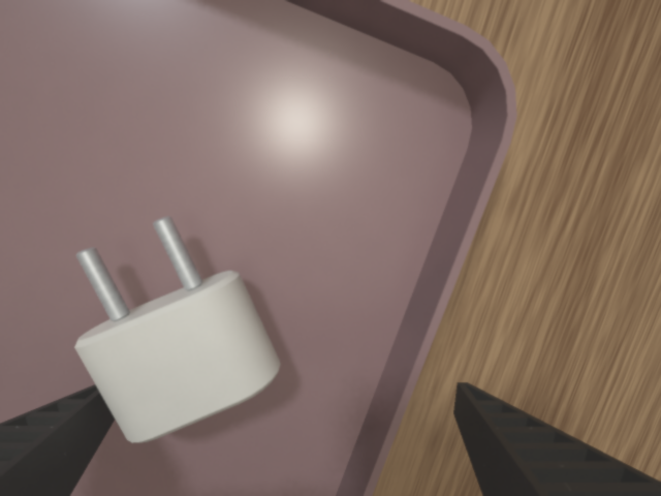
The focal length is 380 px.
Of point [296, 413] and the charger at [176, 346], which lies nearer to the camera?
charger at [176, 346]
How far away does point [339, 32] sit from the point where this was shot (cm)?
9.6
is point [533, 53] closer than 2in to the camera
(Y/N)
N
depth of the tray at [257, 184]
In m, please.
0.100
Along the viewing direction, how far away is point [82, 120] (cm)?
9.4
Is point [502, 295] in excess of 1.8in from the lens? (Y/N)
Y
